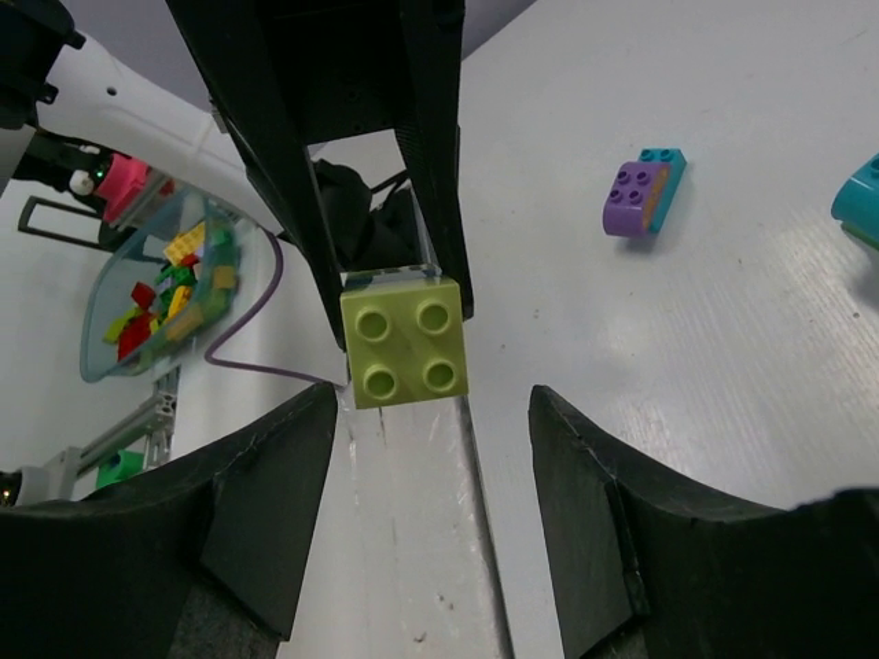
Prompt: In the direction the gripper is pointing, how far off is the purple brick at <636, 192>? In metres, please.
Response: 0.250

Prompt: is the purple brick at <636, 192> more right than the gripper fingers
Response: Yep

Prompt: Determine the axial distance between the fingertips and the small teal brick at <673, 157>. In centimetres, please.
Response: 28.2

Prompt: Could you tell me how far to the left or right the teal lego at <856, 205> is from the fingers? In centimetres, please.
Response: 21.2 to the right

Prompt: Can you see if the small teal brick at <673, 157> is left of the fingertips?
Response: Nope

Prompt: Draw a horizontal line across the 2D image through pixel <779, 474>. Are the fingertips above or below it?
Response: Above

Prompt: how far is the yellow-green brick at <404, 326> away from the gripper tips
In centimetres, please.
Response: 2.1

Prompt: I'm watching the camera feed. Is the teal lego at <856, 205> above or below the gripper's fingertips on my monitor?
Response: Above

